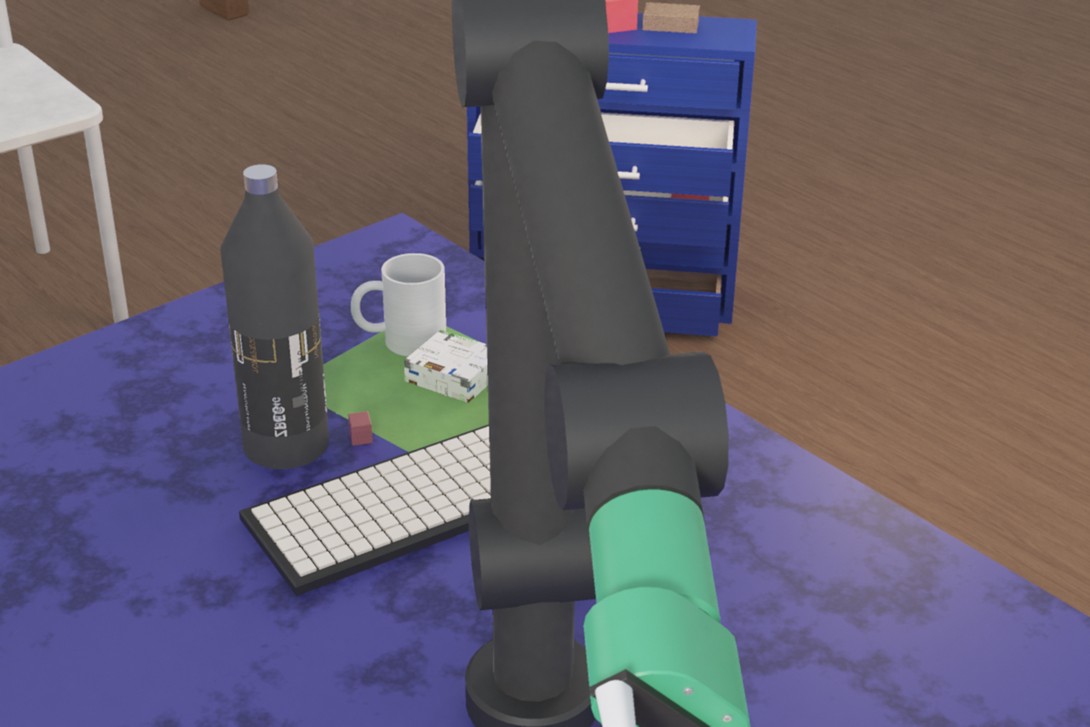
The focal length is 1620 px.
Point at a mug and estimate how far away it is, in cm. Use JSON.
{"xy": [407, 301], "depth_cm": 177.3}
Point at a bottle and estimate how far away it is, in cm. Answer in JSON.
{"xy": [274, 328], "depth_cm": 154.6}
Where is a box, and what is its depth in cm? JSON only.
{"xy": [449, 366], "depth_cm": 174.4}
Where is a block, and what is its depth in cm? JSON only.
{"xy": [360, 428], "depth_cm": 166.0}
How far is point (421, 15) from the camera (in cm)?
457.5
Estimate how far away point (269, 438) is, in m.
1.617
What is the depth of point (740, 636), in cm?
143.8
